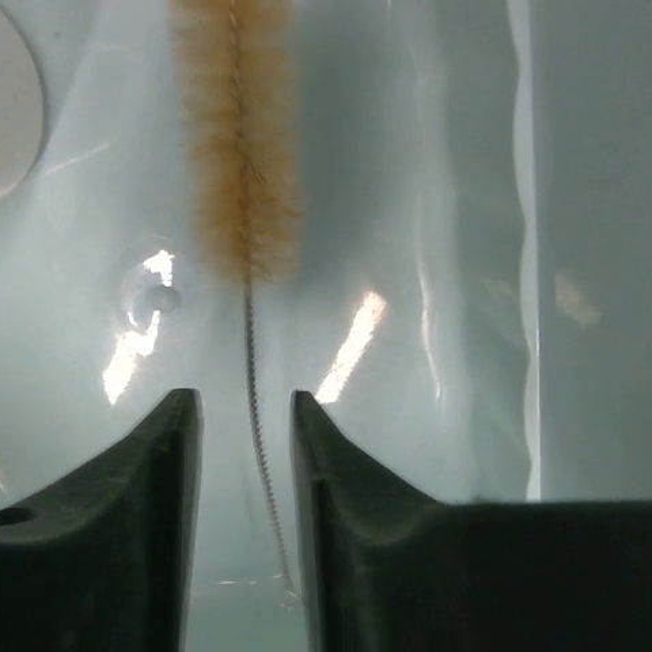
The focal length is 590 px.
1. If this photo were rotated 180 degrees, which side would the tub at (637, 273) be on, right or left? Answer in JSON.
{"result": "left"}
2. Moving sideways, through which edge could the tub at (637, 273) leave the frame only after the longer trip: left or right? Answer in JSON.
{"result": "left"}
